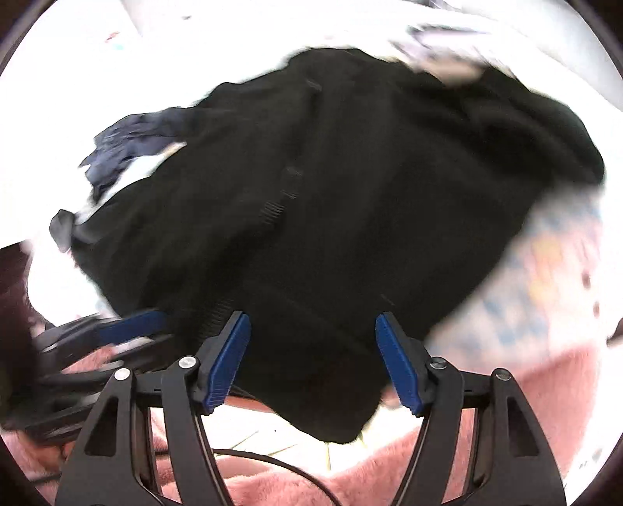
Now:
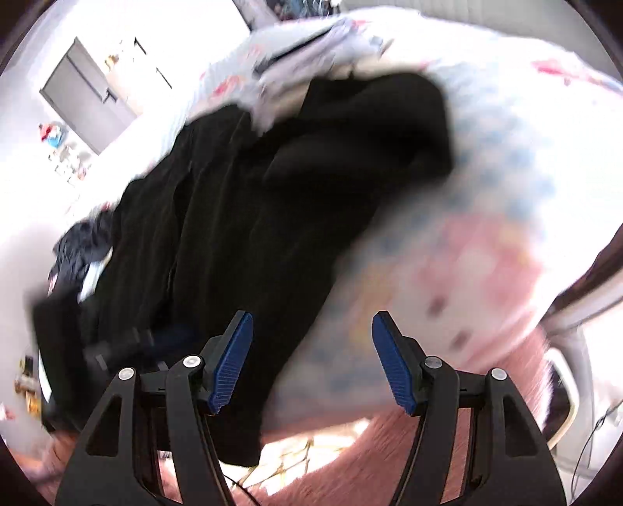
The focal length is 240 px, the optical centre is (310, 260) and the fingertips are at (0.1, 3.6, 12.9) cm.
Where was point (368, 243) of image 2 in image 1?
[536, 215]
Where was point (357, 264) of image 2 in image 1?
[529, 229]
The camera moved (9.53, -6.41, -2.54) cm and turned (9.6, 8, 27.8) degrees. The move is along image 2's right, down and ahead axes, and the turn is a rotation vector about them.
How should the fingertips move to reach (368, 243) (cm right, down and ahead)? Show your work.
Match in image 1: (536, 215)
Lens distortion: too large to triangulate
Depth ~ 18.6 cm
Right of the camera = (x - centre x) * depth / focal length = (368 - 310) * 18.6 / 240 = 4.5 cm
Down from the camera = (y - centre y) * depth / focal length = (243 - 260) * 18.6 / 240 = -1.3 cm
From the fingertips = (right, down, depth) - fingertips = (4.5, -1.3, 18.6) - (0.1, 3.6, 12.9) = (4.4, -4.9, 5.7) cm
Between the fingers? no
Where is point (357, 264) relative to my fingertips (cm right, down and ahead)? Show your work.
Match in image 1: (529, 229)
Lens distortion: too large to triangulate
Depth ~ 18.3 cm
Right of the camera = (x - centre x) * depth / focal length = (357 - 310) * 18.3 / 240 = 3.6 cm
Down from the camera = (y - centre y) * depth / focal length = (264 - 260) * 18.3 / 240 = 0.3 cm
From the fingertips = (right, down, depth) - fingertips = (3.6, 0.3, 18.3) - (0.1, 3.6, 12.9) = (3.5, -3.3, 5.4) cm
Between the fingers? no
